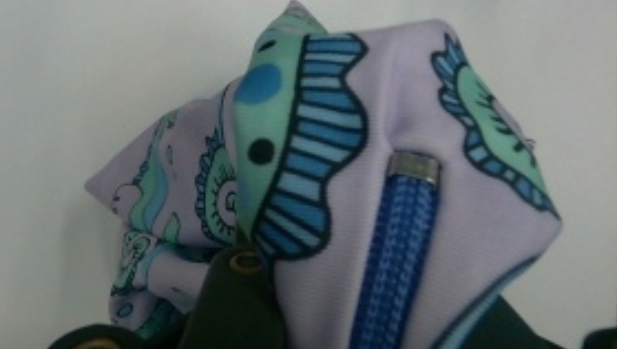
Operator: What depth does the camera see the blue zip @ <388, 279> at (millimetres)? Leave out the unit.
Robot: 66
Operator: The blue zip @ <388, 279> is how far from pixel <472, 16> (millimetres)? Leave out the unit.
Robot: 289
Operator: Is the gap between the camera and pixel <158, 25> smaller than 400 millimetres? (Y/N)
Robot: Y
Operator: Based on this photo, what's the distance between pixel <158, 25> and pixel <463, 151> (millimetres)? Leave out the unit.
Robot: 257
Operator: Tell me the distance between the camera and pixel <589, 129>. In millimetres, please. Leave out the unit.
Robot: 321
Operator: Please identify which of pixel <463, 151> and pixel <598, 133> is nearest the camera.
Robot: pixel <463, 151>
Operator: depth of pixel <615, 58>
In millimetres, please. Leave out the unit.
Robot: 326
Operator: Determine whether pixel <576, 312> is positioned at a distance of less than 200 millimetres from the camera. (Y/N)
Robot: N
